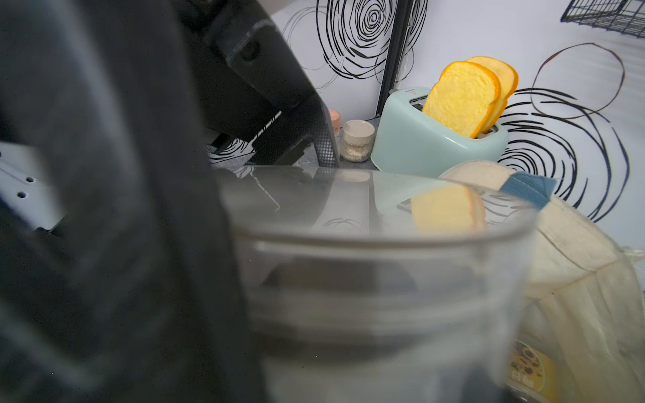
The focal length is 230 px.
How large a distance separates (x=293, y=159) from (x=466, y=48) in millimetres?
654

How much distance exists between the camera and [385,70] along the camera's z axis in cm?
73.0

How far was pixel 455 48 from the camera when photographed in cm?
57.3

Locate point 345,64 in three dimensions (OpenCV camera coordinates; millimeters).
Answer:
(86, -369, 654)

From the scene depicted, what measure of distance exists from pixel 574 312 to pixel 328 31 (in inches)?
25.94

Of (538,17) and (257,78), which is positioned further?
(538,17)

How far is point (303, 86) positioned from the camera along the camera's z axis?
0.344 ft

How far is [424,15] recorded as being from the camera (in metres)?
0.62

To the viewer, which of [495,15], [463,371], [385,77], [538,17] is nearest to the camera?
[463,371]

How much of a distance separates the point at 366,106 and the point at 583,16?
54.0cm

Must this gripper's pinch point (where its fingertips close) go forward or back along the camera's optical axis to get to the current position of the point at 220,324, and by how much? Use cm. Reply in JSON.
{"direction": "back", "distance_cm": 5.4}

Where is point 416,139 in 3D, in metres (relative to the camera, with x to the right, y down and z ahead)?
(0.186, -0.105, 0.416)

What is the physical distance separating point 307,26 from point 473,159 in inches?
18.66

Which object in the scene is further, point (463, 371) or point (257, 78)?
point (463, 371)

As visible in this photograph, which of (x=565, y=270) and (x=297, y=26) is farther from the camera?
(x=297, y=26)

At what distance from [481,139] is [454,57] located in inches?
13.73

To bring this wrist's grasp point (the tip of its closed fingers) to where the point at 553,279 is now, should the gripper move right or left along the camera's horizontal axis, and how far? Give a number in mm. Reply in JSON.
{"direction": "right", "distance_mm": 229}

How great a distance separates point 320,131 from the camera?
0.372 feet

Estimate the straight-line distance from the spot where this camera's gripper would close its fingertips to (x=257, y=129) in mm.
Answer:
99

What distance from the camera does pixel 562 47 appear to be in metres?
0.41

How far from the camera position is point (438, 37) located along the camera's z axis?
0.60 meters

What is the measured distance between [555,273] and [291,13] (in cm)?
62.8

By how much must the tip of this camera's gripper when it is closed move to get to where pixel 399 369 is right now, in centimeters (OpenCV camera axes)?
(4.5, 3.5, 2.7)

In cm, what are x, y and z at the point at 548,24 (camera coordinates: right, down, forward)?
(43.1, -30.4, 41.6)

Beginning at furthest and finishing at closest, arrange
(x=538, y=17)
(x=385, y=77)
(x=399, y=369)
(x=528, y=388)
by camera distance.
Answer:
(x=385, y=77)
(x=538, y=17)
(x=528, y=388)
(x=399, y=369)

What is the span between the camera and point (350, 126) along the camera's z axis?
56.0cm

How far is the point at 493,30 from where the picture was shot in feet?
1.61
